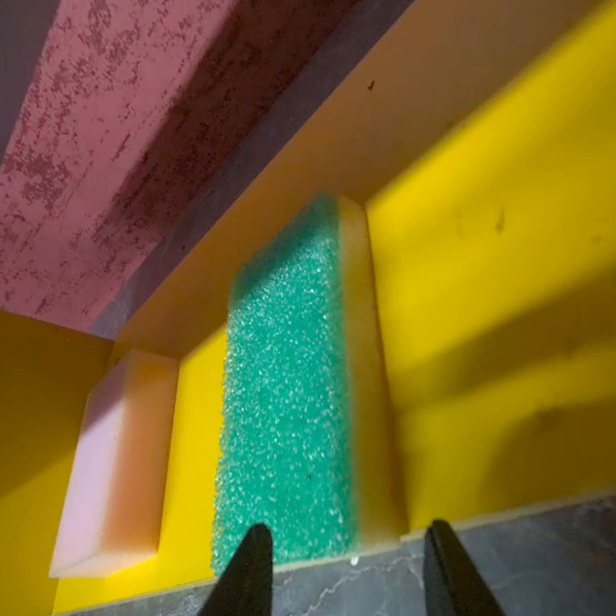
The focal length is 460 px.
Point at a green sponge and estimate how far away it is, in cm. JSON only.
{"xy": [306, 463], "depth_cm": 13.4}
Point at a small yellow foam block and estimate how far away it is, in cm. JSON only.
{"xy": [108, 536], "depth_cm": 21.4}
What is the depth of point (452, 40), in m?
0.18
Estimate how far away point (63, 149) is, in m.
0.40
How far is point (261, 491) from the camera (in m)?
0.15
